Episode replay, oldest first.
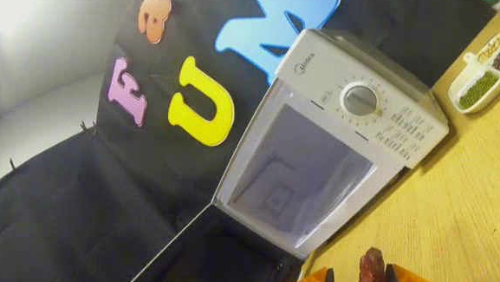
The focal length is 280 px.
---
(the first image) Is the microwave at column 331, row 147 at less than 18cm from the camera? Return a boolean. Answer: false
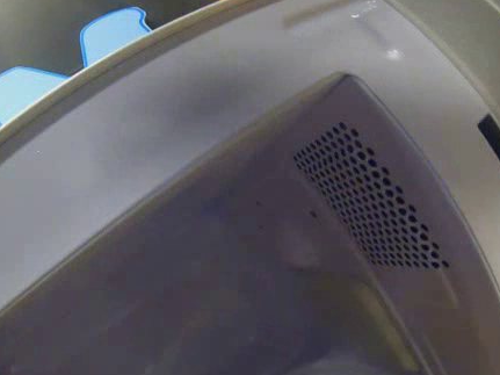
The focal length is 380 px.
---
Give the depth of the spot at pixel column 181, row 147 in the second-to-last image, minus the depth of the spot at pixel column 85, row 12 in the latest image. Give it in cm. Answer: 57.6cm
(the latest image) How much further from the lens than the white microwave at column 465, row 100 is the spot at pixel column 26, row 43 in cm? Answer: 46.1cm
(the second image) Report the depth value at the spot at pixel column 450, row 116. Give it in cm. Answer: 8.6cm
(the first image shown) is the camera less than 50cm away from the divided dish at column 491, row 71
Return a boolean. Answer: true
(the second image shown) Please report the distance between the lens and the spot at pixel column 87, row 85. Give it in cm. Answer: 7.4cm
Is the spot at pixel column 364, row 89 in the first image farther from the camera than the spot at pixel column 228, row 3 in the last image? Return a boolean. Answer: true
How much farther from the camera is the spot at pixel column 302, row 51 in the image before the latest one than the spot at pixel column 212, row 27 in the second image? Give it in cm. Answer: 24.3cm
